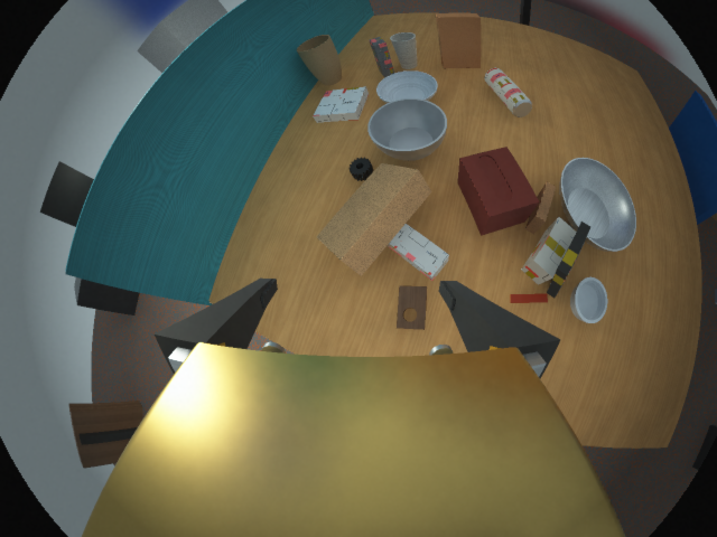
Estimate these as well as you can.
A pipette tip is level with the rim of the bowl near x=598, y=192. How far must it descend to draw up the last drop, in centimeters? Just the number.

5

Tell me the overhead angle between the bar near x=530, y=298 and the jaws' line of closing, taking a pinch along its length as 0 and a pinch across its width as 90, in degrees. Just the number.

4

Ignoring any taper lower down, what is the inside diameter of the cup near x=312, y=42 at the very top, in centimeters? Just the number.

9

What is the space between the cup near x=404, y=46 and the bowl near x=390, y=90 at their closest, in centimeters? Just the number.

6

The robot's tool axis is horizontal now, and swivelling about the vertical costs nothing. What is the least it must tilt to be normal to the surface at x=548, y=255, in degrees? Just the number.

90

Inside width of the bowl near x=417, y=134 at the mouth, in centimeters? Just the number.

14

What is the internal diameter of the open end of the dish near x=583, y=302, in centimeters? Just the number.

6

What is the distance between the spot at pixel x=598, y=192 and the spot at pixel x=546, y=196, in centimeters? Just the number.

17

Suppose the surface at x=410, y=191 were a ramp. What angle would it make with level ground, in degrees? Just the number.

63

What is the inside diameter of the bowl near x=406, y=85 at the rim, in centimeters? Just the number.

14

